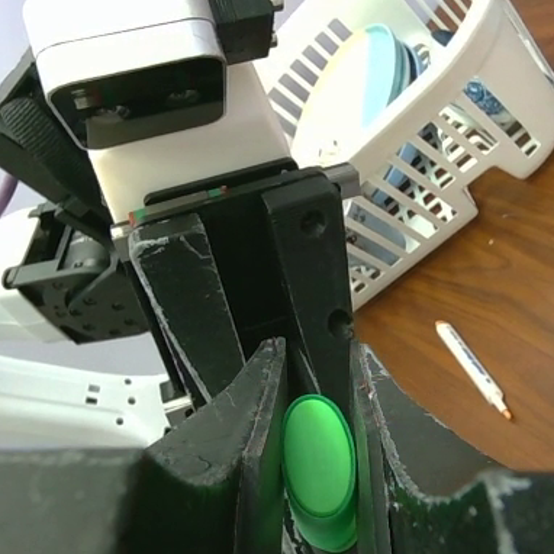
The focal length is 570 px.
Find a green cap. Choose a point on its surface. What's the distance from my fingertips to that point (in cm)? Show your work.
Where the fingertips would meet: pixel (319, 356), depth ~ 14.9 cm
Green cap: pixel (321, 467), depth ~ 11.2 cm
Forward = object depth - fingertip depth = 11.2 - 14.9 = -3.7 cm
Right of the fingertips ~ 0.1 cm
Down from the fingertips ~ 1.8 cm
Total distance = sqrt(forward**2 + right**2 + down**2) = sqrt((-3.7)**2 + 0.1**2 + 1.8**2) = 4.1 cm
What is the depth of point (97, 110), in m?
0.141
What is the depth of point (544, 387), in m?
0.404
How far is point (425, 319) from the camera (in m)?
0.519
